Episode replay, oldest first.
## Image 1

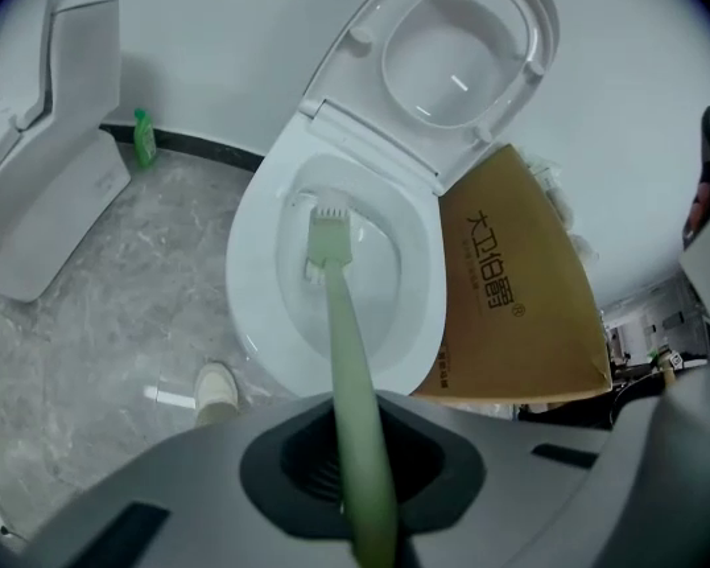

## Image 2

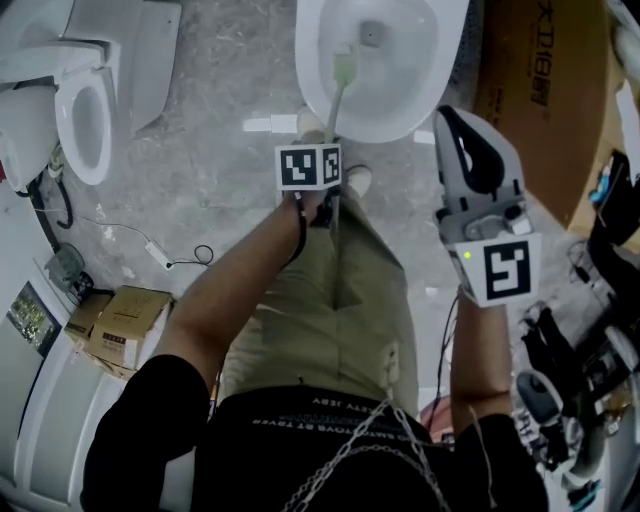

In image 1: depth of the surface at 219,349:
18.9 inches
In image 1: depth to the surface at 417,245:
15.3 inches
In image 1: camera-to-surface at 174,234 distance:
19.5 inches
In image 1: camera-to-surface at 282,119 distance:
21.1 inches
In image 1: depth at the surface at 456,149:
14.9 inches
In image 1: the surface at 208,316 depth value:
19.2 inches
